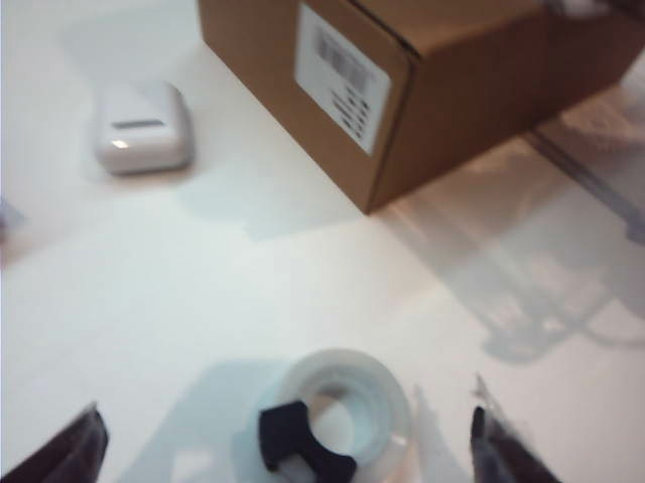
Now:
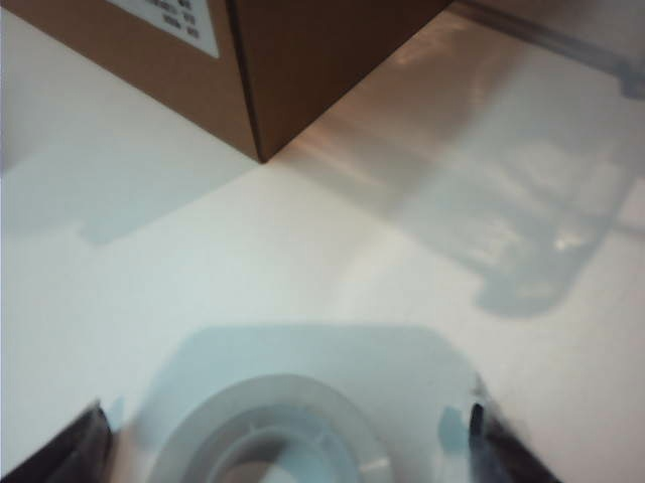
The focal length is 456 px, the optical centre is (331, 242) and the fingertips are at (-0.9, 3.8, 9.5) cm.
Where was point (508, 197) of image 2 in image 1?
[522, 286]
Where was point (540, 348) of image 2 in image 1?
[515, 385]
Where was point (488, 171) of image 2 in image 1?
[513, 264]
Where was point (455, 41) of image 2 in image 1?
[519, 163]
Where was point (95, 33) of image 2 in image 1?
[280, 100]
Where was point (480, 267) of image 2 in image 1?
[492, 325]
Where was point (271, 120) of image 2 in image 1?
[382, 192]
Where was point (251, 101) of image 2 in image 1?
[376, 180]
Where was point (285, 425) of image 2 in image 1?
[354, 380]
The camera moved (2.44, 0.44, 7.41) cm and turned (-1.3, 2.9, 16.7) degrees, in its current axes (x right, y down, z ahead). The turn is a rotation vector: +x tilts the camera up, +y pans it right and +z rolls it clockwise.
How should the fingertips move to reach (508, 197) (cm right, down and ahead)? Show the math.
Match in image 1: (522, 286)
Lens distortion: small
With the camera's turn undone = (522, 286) rotated by (1.3, -2.9, -16.7) degrees = (499, 223)
Parallax in y = 223 − 197 = 26 px
Pixels from centre = 223 − 242 = -19 px
Depth = (focal length × move down − pixels from centre × move ahead) / parallax = (456 × 0.44 − (-19) × 7.41) / 26 = (200.64 − (-140.79)) / 26 = 341.43 / 26 = 13.1 cm
Right of the camera = (x − centre x) × depth / focal length = (508 − 331) × 13.1 / 456 = 5.1 cm
Down from the camera = (y − centre y) × depth / focal length = (197 − 242) × 13.1 / 456 = -1.3 cm
Offset = (right, down, depth) − fingertips = (5.1, -1.3, 13.1) − (-0.9, 3.8, 9.5) = (6.0, -5.1, 3.6) cm
If I closed now, would that point be between the fingertips? no
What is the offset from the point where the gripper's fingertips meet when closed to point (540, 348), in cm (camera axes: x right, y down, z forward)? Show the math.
Match in image 1: (515, 385)
Lens distortion: small
With the camera's turn undone = (515, 385) rotated by (1.3, -2.9, -16.7) degrees = (519, 317)
Parallax in y = 317 − 348 = -31 px
Pixels from centre = 317 − 242 = 75 px
Depth = (focal length × move down − pixels from centre × move ahead) / parallax = (456 × 0.44 − 75 × 7.41) / (-31) = (200.64 − 555.75) / (-31) = -355.11 / (-31) = 11.5 cm
Right of the camera = (x − centre x) × depth / focal length = (540 − 331) × 11.5 / 456 = 5.3 cm
Down from the camera = (y − centre y) × depth / focal length = (348 − 242) × 11.5 / 456 = 2.7 cm
Offset = (right, down, depth) − fingertips = (5.3, 2.7, 11.5) − (-0.9, 3.8, 9.5) = (6.2, -1.1, 2.0) cm
If I closed now, would that point be between the fingertips? no
